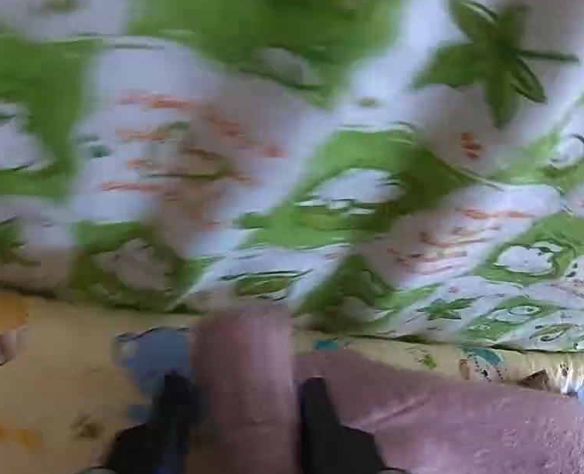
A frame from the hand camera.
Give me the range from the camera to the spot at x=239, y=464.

0.096 m

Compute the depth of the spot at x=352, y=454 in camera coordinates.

0.086 m

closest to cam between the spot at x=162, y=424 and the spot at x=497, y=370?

The spot at x=162, y=424

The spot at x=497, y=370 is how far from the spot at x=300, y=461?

0.175 m

